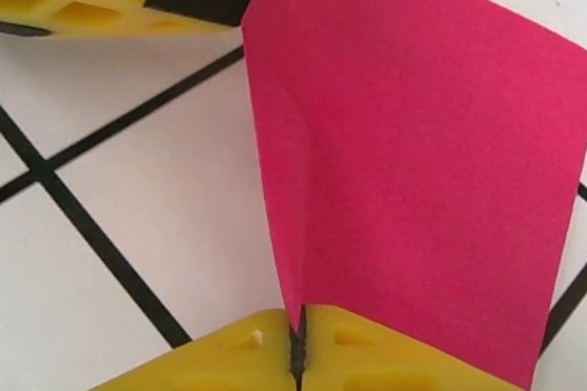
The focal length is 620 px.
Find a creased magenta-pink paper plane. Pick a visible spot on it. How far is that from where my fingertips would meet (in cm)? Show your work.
Where the fingertips would meet: at (300, 344), depth: about 9.3 cm
Creased magenta-pink paper plane: at (423, 115), depth: about 15.8 cm
Ahead = object depth - fingertip depth = 15.8 - 9.3 = 6.5 cm
Right of the fingertips: about 3.3 cm
Down from the fingertips: about -3.5 cm
Total distance = sqrt(ahead^2 + right^2 + down^2) = sqrt(6.5^2 + 3.3^2 + (-3.5)^2) = 8.1 cm
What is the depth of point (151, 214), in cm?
13.4
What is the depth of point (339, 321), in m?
0.084
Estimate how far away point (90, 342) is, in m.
0.117
